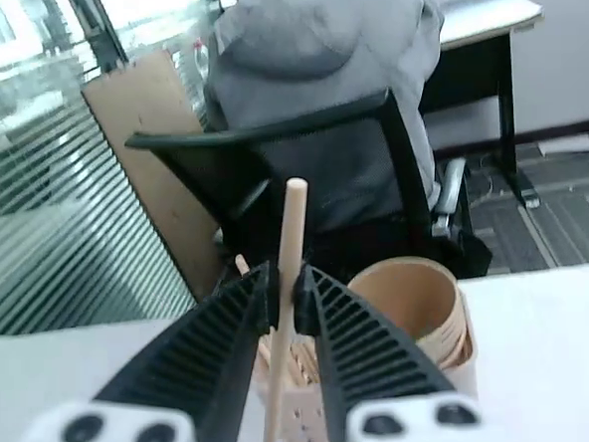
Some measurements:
Of the pair the point at column 473, row 250 and the point at column 35, row 359, the one farther out is the point at column 473, row 250.
The distance between the lens and the point at column 411, row 117 is 809 mm.
The estimated depth of the point at column 363, row 203 from the camera is 797 mm.
Between the point at column 481, row 173 and the point at column 191, row 7, the object deeper in the scene is the point at column 481, row 173.
The distance from the camera to the point at column 549, row 24 comes out to 1862 mm.
The point at column 481, row 173 lies at a distance from the point at column 411, row 117 of about 1415 mm.
The distance separating the point at column 549, row 24 and the point at column 191, row 7 is roughly 1483 mm.
The point at column 363, row 203 and the point at column 473, row 250 sit about 277 mm from each other.
